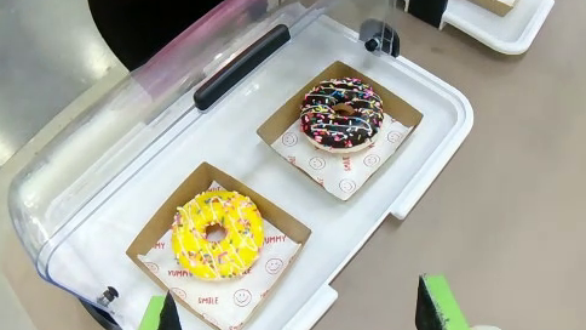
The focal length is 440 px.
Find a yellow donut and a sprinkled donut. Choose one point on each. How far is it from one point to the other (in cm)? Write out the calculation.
Yellow donut: at (211, 260), depth ≈ 40.9 cm
Sprinkled donut: at (340, 117), depth ≈ 47.2 cm
Gap across the image ≈ 19.4 cm
Depth gap = 47.2 − 40.9 = 6.3 cm
Total distance = √(gap across the image² + depth gap²) = √(19.4² + 6.3²) = 20.4 cm
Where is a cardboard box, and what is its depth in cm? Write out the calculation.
Position in the image: (206, 175)
Edges: (162, 205), (272, 286)
Apparent span = √((272 − 162)² + (286 − 205)²) = 137 px
Real span ≈ 14.1 cm
Depth = focal length × real span / apparent span = 440 × 14.1 / 137 = 45.3 cm
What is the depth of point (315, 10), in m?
0.366
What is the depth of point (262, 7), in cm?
36.4
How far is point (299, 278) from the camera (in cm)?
42.2
